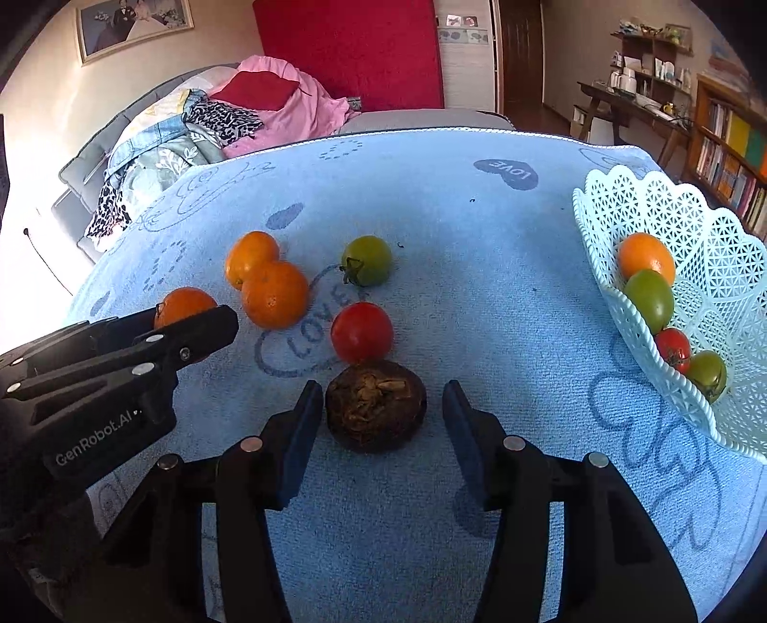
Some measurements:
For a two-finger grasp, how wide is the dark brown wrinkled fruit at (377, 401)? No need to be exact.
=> 39 mm
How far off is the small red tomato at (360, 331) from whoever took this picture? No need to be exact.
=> 128 mm
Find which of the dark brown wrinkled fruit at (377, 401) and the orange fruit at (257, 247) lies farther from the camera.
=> the orange fruit
